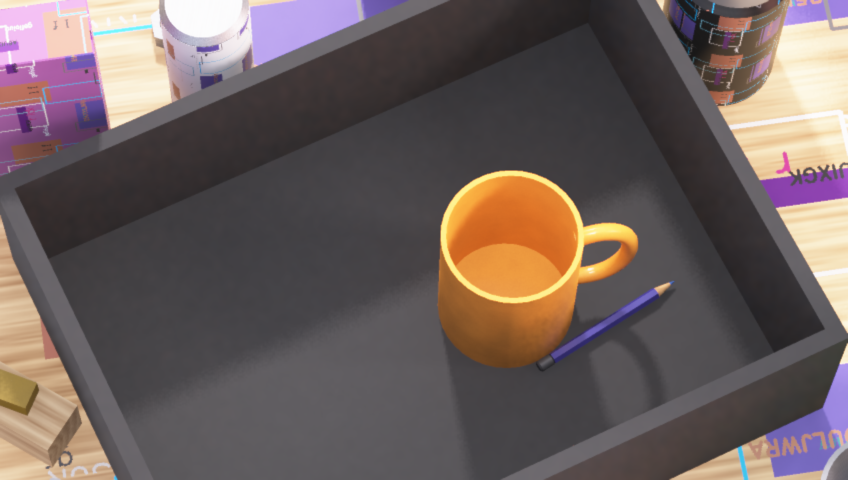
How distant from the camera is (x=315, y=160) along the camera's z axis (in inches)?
77.28

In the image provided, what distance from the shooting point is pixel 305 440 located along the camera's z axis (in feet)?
6.210

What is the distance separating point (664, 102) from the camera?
75.34 inches

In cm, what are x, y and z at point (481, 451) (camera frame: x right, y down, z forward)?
(3.4, 12.6, 189.2)

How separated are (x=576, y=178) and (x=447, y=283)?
0.153 meters

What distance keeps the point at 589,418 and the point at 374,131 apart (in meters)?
0.229

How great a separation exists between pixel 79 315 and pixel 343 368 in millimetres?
164

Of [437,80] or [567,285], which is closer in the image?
[567,285]

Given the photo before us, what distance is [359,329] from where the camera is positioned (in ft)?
6.300

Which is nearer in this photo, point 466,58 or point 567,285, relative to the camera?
point 567,285

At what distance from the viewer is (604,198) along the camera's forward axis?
1955 millimetres

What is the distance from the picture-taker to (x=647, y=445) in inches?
70.86

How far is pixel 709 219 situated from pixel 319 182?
241 mm

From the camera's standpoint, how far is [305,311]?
1924mm

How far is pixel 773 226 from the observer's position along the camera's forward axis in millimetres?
1823

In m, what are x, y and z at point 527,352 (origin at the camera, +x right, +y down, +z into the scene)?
(0.062, 0.067, 1.893)
